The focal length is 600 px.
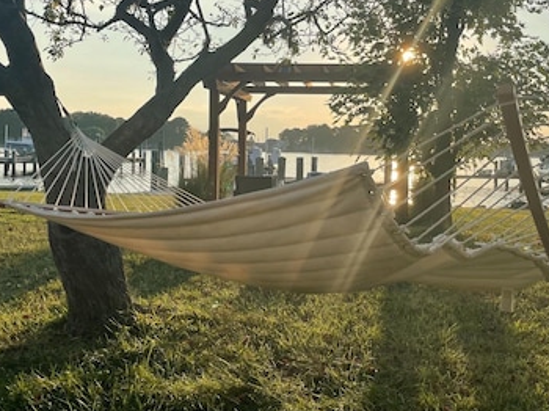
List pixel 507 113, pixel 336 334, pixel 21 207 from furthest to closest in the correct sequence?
pixel 336 334, pixel 21 207, pixel 507 113

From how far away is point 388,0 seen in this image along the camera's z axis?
4765mm

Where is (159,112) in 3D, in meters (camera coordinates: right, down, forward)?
(-0.57, -0.47, 3.01)

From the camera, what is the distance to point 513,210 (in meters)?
1.86

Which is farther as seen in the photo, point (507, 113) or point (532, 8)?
point (532, 8)

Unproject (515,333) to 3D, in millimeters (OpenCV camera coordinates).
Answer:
(1183, 628, 2861)

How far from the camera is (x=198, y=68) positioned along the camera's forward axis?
2.96m

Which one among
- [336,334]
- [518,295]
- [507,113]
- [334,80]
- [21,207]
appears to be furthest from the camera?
[334,80]

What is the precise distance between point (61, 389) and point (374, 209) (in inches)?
56.7

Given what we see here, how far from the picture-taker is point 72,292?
2.82 m

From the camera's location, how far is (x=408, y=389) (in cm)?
220

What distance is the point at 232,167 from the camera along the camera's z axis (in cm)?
831

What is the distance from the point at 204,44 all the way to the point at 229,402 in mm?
2457

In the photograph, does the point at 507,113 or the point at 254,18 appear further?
the point at 254,18

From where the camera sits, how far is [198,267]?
193cm

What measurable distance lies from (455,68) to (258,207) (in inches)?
169

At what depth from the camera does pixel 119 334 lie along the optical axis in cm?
270

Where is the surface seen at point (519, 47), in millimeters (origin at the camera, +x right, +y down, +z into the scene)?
(2197, -1410, 5158)

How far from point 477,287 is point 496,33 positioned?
3.75 meters

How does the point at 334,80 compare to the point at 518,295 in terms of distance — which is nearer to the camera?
the point at 518,295

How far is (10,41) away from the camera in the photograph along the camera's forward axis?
2718 millimetres

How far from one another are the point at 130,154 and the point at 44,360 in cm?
113

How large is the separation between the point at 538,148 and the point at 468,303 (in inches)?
95.9
